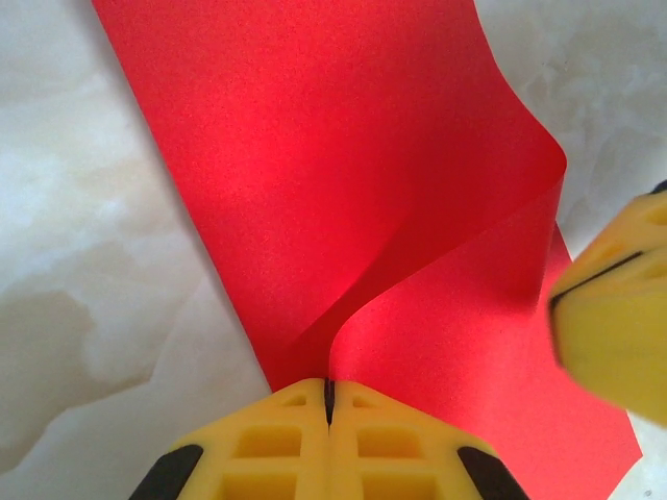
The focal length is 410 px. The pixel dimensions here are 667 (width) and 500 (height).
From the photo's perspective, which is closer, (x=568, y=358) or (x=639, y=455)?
(x=568, y=358)

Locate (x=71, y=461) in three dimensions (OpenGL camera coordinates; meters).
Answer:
(-0.049, -0.040, -0.078)

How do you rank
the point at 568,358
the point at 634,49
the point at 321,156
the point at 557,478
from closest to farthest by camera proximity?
the point at 568,358 < the point at 321,156 < the point at 557,478 < the point at 634,49

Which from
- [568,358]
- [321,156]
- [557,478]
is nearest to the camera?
[568,358]

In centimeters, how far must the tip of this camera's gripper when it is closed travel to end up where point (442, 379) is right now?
3.2

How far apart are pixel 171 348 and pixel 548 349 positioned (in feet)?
0.346

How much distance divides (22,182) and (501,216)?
11.5 centimetres

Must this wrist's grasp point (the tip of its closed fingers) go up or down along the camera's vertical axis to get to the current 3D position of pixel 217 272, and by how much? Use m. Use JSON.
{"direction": "up", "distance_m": 0.030}

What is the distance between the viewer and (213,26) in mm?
90

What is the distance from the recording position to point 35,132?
0.078m

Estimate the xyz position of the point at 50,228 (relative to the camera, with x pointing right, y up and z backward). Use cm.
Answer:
(-5.3, 0.5, -7.8)

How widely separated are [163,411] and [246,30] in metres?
0.085

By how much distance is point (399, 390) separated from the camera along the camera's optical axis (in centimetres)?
10.3

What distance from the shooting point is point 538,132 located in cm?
12.3

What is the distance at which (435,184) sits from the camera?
0.358 feet

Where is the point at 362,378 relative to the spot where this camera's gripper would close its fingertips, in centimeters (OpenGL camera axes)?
(0.8, 0.4, -0.6)

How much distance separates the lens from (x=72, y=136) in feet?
0.263

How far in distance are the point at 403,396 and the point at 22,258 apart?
3.49 inches

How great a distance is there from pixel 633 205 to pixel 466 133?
4.6cm

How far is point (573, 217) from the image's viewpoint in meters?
0.128

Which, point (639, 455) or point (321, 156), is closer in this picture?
point (321, 156)

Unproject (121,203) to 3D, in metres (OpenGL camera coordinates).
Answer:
(-0.042, 0.010, -0.083)

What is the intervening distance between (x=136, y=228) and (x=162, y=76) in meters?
0.033

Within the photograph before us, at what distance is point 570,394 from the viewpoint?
0.407 ft

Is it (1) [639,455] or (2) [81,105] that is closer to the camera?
(2) [81,105]

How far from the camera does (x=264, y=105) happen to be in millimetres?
93

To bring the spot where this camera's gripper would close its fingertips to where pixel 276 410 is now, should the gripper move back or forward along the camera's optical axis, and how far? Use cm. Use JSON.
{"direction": "back", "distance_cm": 1.8}
